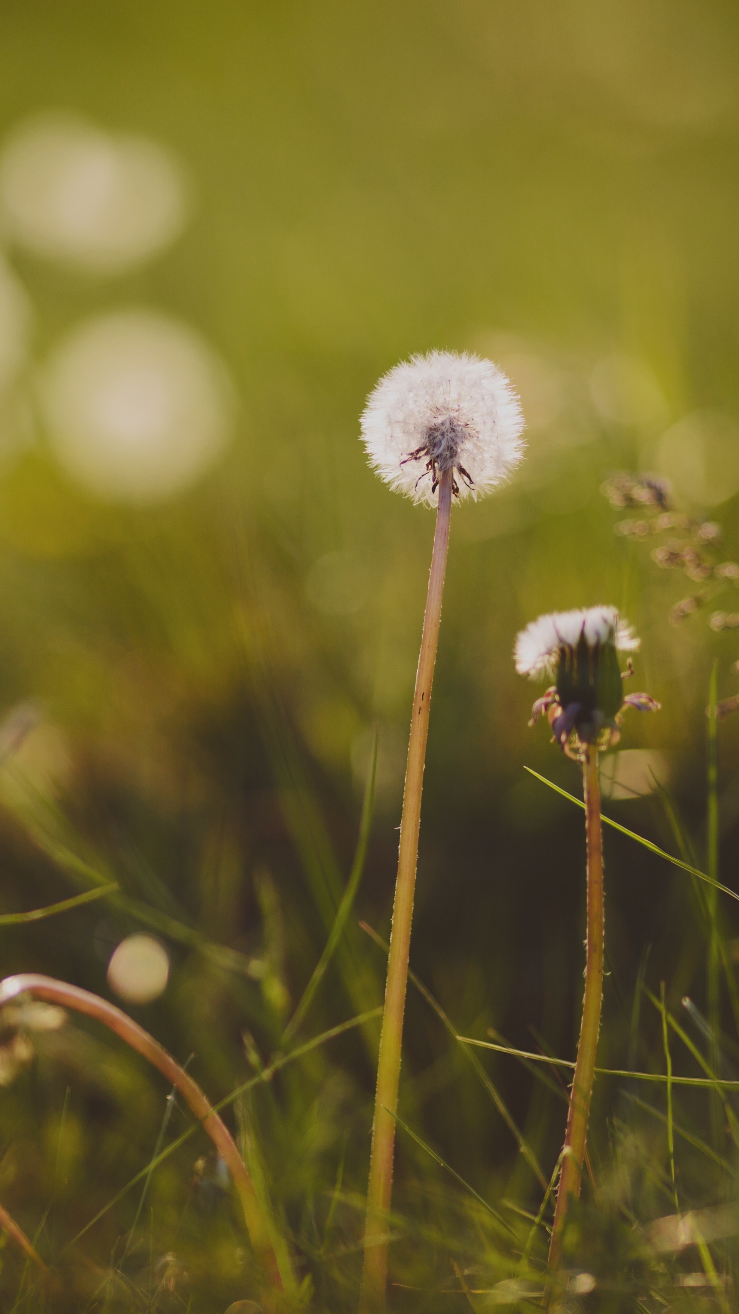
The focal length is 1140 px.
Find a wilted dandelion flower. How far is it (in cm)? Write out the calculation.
Pixel: (583, 739)
Opposite edges: (588, 607), (588, 1275)
Apparent span = 1275 - 607 = 668 px
True span ~ 15.9 cm
Depth = focal length * true span / apparent span = 1140 * 15.9 / 668 = 27.1 cm
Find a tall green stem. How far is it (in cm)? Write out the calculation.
Pixel: (589, 1012)
Opposite edges: (554, 1272), (597, 752)
Apparent span = sqrt((597 - 554)**2 + (1272 - 752)**2) = 522 px
True span ~ 12.3 cm
Depth = focal length * true span / apparent span = 1140 * 12.3 / 522 = 26.9 cm
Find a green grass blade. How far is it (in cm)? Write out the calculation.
Pixel: (224, 1104)
Opposite edges: (61, 1251), (382, 1009)
Apparent span = sqrt((382 - 61)**2 + (1251 - 1009)**2) = 402 px
True span ~ 10.7 cm
Depth = focal length * true span / apparent span = 1140 * 10.7 / 402 = 30.3 cm
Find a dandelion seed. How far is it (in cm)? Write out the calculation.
Pixel: (443, 426)
Opposite edges: (362, 432), (522, 419)
Apparent span = sqrt((522 - 362)**2 + (432 - 419)**2) = 161 px
True span ~ 4.1 cm
Depth = focal length * true span / apparent span = 1140 * 4.1 / 161 = 29.0 cm
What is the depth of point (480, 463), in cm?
28.9
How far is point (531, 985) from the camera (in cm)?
43.1
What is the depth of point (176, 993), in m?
0.42
